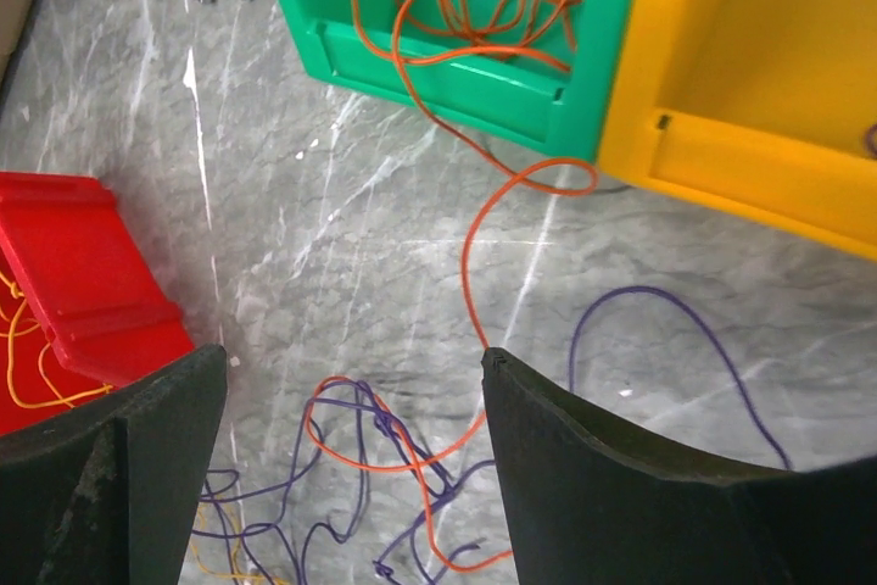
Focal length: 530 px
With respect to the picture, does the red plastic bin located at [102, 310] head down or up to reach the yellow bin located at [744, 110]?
up
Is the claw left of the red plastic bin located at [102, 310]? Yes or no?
No
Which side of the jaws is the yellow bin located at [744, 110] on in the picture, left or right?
right
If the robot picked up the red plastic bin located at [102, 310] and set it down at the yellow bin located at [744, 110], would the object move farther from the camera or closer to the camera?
closer
